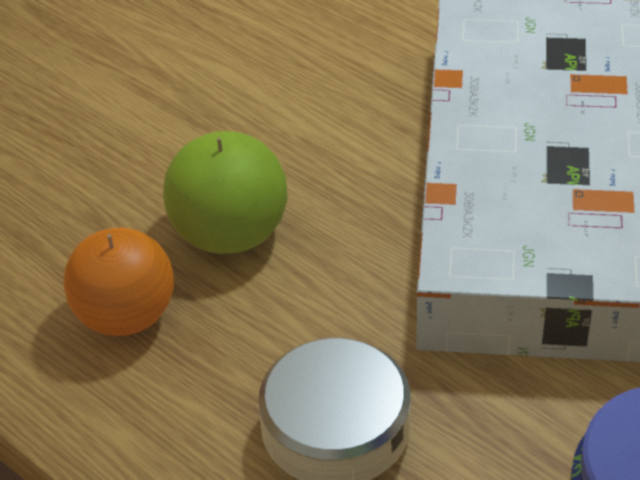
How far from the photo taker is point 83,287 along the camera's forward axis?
2.862ft

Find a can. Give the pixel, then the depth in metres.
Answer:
[335,410], 0.822 metres

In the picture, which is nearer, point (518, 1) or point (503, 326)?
point (503, 326)

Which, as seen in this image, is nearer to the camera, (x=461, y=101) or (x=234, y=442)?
(x=234, y=442)

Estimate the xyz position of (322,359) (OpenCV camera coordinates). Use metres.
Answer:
(0.001, 0.068, 0.847)

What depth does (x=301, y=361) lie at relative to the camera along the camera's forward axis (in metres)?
0.847

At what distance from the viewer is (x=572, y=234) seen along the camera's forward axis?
87.9 cm

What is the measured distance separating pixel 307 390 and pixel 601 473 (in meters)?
0.209

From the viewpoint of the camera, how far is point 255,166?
2.991 ft

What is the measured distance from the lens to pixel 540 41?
3.282 ft

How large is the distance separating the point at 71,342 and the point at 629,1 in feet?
1.457

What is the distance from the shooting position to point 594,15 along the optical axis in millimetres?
1017

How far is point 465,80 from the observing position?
0.976 m

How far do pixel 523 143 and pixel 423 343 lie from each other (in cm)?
14.6

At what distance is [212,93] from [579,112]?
0.871 ft

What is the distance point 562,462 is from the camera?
83.5 cm

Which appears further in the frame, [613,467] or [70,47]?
[70,47]

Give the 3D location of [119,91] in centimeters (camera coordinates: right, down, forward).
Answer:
(-14.3, -10.6, 106.5)
